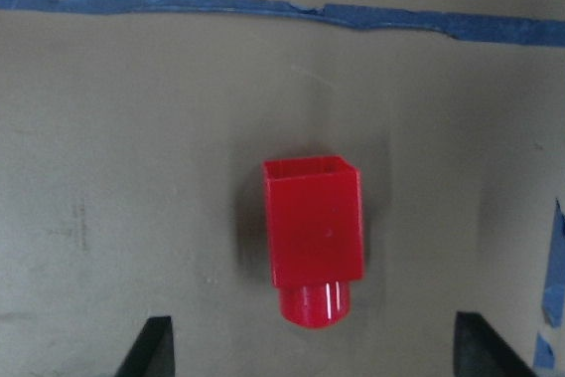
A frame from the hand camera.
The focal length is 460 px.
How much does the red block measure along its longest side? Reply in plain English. Judging from the image, the red block is about 6.0 cm long.
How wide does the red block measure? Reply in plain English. The width of the red block is 3.0 cm.
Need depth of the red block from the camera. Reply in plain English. The red block sits 14.7 cm from the camera.
